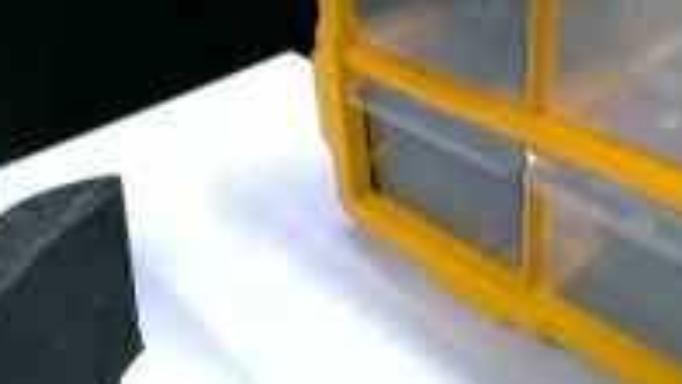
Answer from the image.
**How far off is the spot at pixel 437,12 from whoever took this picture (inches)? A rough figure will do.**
~13 in

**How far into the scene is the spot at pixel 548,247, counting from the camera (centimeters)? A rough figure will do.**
~34 cm

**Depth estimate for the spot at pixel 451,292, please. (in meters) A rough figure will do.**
~0.40 m

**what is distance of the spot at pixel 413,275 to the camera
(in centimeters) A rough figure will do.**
~41 cm

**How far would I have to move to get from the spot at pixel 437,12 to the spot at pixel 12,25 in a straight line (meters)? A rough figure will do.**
~1.30 m

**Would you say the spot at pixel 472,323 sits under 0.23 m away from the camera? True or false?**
false

